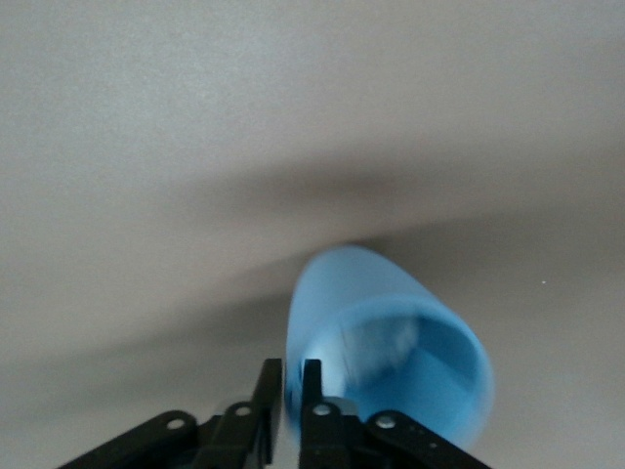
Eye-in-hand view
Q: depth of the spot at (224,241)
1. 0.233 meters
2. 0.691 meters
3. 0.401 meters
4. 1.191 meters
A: 1
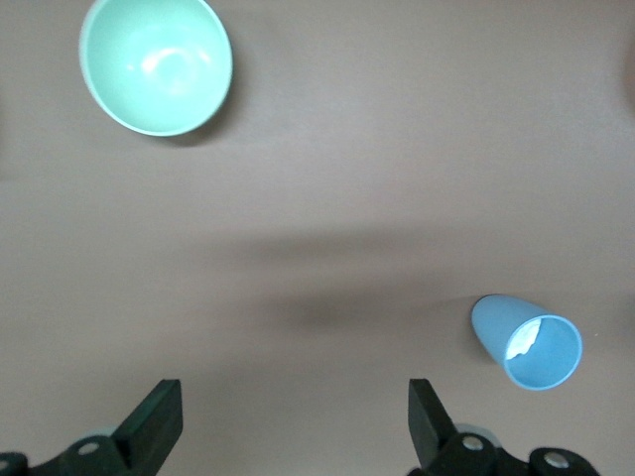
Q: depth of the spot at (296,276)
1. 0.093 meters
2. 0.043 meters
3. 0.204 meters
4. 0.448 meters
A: 4
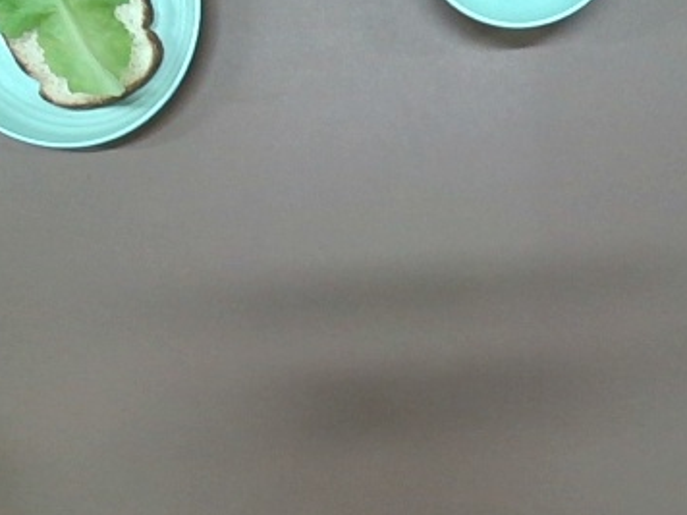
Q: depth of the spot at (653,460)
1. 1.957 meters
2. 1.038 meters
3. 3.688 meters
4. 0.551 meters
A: 4
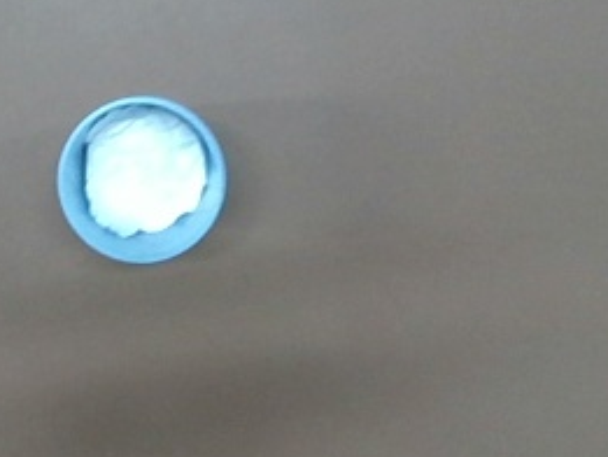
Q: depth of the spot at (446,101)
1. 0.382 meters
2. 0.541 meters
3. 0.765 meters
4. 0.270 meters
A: 2
